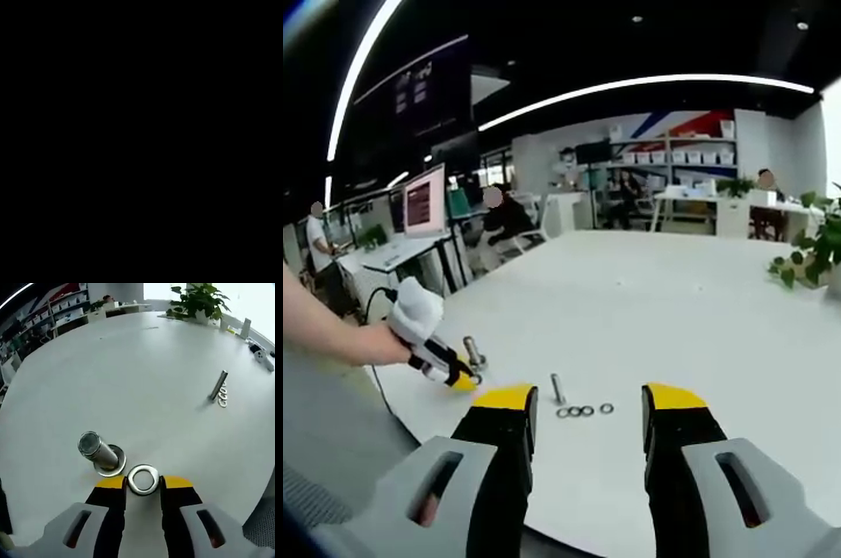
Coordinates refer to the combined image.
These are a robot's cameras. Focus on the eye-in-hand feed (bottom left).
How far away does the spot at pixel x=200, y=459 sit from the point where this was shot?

5.0 in.

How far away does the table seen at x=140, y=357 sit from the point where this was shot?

9.8 in.

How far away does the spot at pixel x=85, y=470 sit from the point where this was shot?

5.1 in.

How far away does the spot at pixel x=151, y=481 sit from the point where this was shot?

4.7 in.

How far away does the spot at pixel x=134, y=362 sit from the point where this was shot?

9.4 in.

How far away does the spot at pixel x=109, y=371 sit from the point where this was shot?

8.9 in.

